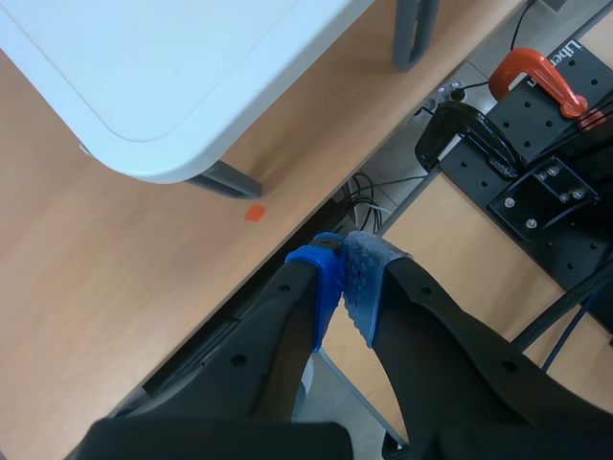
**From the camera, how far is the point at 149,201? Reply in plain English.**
It's roughly 19.3 inches from the lens.

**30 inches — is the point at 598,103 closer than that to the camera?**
yep

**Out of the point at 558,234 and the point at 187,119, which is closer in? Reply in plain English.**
The point at 187,119 sits closer.

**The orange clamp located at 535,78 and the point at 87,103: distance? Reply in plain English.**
Somewhere around 16.3 inches.

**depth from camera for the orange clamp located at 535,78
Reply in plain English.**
It's about 15.3 inches away.

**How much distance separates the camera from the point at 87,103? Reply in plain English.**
That's 9.4 inches.

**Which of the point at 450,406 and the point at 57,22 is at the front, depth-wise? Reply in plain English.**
It's the point at 450,406.

